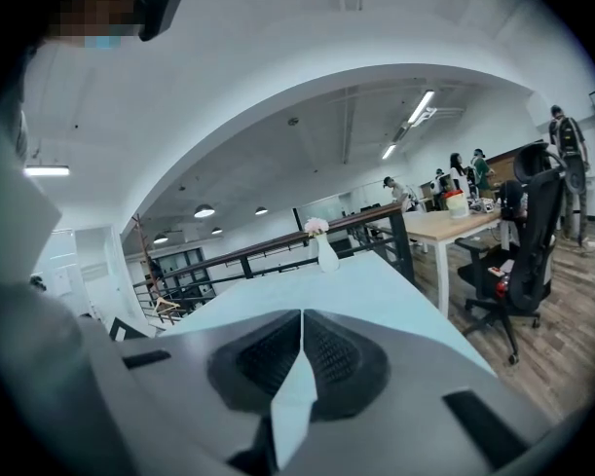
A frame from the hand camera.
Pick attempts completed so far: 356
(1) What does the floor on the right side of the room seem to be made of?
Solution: It seems to be made of wood or wood-look planks.
(2) Work out which of the spot at (x=316, y=226) and pixel (x=385, y=270) is closer to the camera.
Solution: Pixel (x=385, y=270)
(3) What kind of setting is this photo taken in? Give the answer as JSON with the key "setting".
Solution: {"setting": "an indoor office or workshop space"}
(4) Tell which is farther away: pixel (x=213, y=138) or pixel (x=407, y=121).
Solution: Pixel (x=407, y=121)
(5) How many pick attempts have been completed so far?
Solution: 356 pick attempts
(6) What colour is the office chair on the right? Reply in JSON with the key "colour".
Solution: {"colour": "black"}
